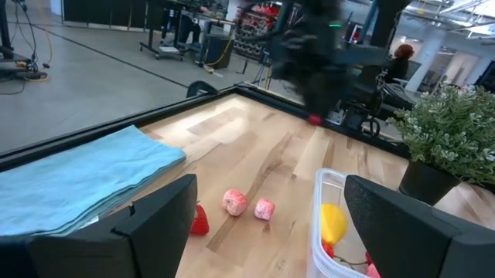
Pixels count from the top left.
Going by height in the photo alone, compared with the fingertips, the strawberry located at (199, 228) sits lower.
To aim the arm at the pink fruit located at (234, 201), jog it 3.0 cm left and 12.2 cm down.
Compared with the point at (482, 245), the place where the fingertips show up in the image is higher.
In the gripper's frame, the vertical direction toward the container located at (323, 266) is down.
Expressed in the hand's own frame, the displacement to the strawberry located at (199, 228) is 6.6 cm left, 13.1 cm down and 13.2 cm forward.
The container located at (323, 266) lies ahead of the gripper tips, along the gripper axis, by 7.1 cm.
